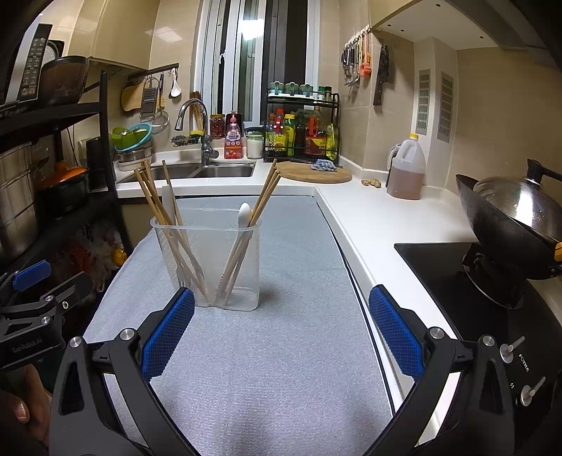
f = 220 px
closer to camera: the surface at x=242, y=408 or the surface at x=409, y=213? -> the surface at x=242, y=408
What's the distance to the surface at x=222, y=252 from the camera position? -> 27.5 centimeters
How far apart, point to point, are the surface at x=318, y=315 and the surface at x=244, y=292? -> 12.2 centimeters
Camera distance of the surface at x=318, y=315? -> 31.7 centimeters
